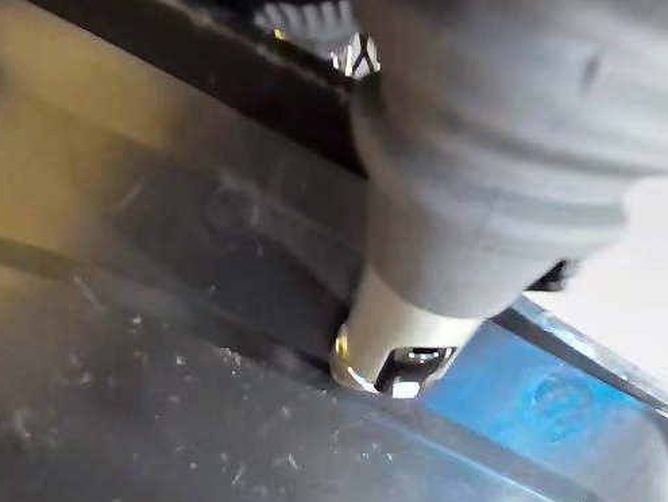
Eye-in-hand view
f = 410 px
Question: depth of pixel column 636, row 459
a: 29.1 cm
b: 49.0 cm
c: 10.3 cm
d: 17.3 cm
Answer: c

Question: From the camera, how far is pixel column 20, row 157?
a: 21.4 cm
b: 5.1 cm
c: 10.4 cm
d: 43.8 cm
Answer: c

Question: Is it more than 20 cm from the camera to pixel column 292, row 101?
a: Yes
b: No
Answer: b

